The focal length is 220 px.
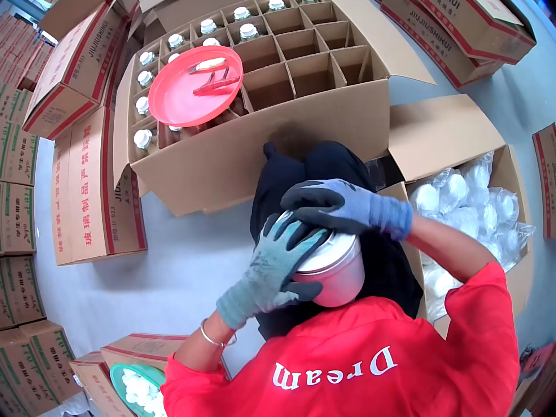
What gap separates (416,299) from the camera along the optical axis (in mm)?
395

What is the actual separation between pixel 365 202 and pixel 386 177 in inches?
17.63

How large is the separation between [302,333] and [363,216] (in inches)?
10.27

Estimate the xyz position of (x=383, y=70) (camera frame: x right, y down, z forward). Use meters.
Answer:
(0.255, -0.326, 0.407)

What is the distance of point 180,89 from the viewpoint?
0.45m

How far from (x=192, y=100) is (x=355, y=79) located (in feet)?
1.57

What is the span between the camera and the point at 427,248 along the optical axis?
25.6cm

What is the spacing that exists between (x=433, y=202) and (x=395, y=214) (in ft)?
1.21

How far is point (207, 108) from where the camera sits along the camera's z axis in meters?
0.43

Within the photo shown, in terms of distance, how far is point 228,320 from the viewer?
0.868 ft

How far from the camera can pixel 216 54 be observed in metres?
0.43

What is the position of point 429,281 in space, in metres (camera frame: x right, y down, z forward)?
(0.447, 0.216, 0.514)

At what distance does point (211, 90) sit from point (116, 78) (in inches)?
35.49

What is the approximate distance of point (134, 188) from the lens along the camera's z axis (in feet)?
2.89

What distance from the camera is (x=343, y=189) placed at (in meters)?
0.28

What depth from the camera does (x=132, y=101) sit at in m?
0.51

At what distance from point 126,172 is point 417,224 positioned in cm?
108.7

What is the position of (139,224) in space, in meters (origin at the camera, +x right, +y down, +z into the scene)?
(-0.643, 0.075, 0.884)
